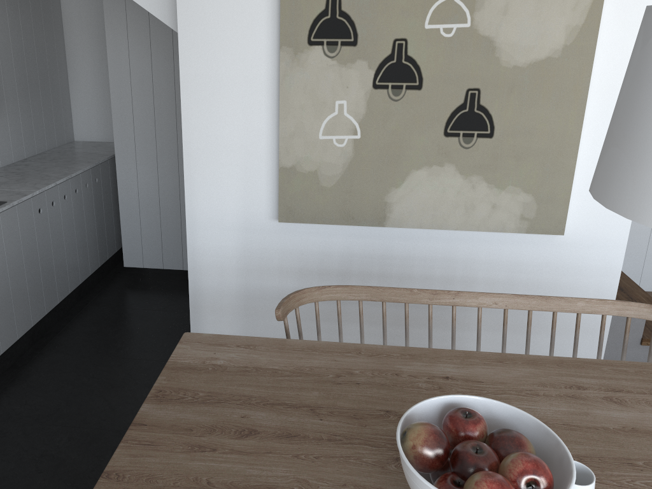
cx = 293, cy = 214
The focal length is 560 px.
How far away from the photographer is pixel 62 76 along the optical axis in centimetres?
463

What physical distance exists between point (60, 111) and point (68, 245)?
57.9 inches

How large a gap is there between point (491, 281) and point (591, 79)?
39.3 inches

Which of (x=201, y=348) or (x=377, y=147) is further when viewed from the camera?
(x=377, y=147)

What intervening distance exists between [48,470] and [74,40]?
3462 millimetres

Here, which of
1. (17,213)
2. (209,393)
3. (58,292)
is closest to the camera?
(209,393)

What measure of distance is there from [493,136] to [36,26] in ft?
11.5

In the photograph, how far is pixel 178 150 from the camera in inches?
154

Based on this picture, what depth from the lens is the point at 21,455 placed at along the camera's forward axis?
8.12ft

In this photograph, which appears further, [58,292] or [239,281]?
[58,292]

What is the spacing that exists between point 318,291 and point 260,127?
0.96m

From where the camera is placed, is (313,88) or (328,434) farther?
(313,88)

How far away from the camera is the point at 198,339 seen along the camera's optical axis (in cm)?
171

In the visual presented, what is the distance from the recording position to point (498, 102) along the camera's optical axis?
94.3 inches

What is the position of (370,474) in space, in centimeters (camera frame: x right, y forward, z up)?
(16, 119, -55)

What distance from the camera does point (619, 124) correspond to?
84 centimetres

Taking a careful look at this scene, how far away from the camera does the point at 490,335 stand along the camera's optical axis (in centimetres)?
278

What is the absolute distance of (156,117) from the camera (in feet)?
12.7

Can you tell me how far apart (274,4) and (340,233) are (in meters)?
1.08

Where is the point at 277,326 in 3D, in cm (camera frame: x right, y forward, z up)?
(-8, 289, -57)

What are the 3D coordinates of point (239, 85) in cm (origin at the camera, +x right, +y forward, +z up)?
(-25, 254, 58)

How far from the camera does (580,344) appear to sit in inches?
108

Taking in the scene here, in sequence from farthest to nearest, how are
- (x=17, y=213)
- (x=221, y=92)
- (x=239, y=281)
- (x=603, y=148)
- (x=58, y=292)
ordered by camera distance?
(x=58, y=292), (x=17, y=213), (x=239, y=281), (x=221, y=92), (x=603, y=148)
